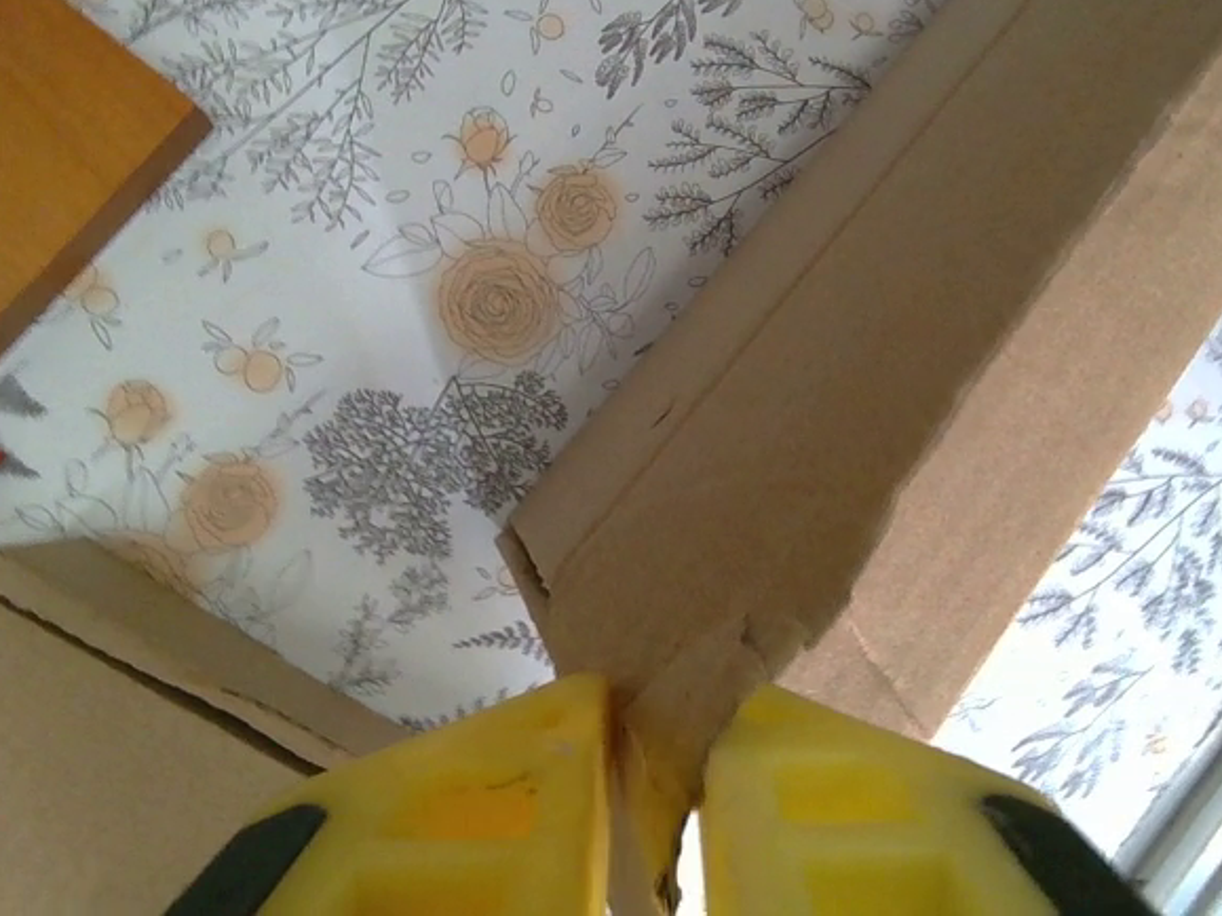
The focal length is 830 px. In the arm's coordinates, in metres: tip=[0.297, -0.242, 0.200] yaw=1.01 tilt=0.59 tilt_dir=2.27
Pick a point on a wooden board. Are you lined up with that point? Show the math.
Wooden board: at (70, 129)
Going straight down, the gripper lands at: (542, 574)
Gap right in the picture: about -0.138 m
Gap up in the picture: about 0.133 m
Picture right, in the arm's axes = (cos(yaw), sin(yaw)) = (cos(1.01), sin(1.01)) = (0.532, 0.847)
Picture up, in the arm's axes = (-sin(yaw), cos(yaw)) = (-0.847, 0.532)
Move = gap right * picture right + gap up * picture up = -0.138 * (0.532, 0.847) + 0.133 * (-0.847, 0.532) = (-0.186, -0.046) m
Target = tip + move = (0.297, -0.242) + (-0.186, -0.046) = (0.111, -0.288) m
Length of the move = sqrt((-0.186)^2 + (-0.046)^2) = 0.192 m
Lined up (within 0.02 m)? 0.192 >= 0.02, so no
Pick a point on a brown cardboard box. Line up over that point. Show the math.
Brown cardboard box: at (127, 727)
Going straight down, the gripper lands at: (542, 574)
Gap right in the picture: about -0.105 m
Gap up in the picture: about -0.030 m
Picture right, in the arm's axes = (cos(yaw), sin(yaw)) = (cos(1.01), sin(1.01)) = (0.532, 0.847)
Picture up, in the arm's axes = (-sin(yaw), cos(yaw)) = (-0.847, 0.532)
Move = gap right * picture right + gap up * picture up = -0.105 * (0.532, 0.847) + (-0.030) * (-0.847, 0.532) = (-0.030, -0.105) m
Target = tip + move = (0.297, -0.242) + (-0.030, -0.105) = (0.267, -0.347) m
Length of the move = sqrt((-0.030)^2 + (-0.105)^2) = 0.109 m
Lined up before moving (within 0.02 m)? 0.109 >= 0.02, so no
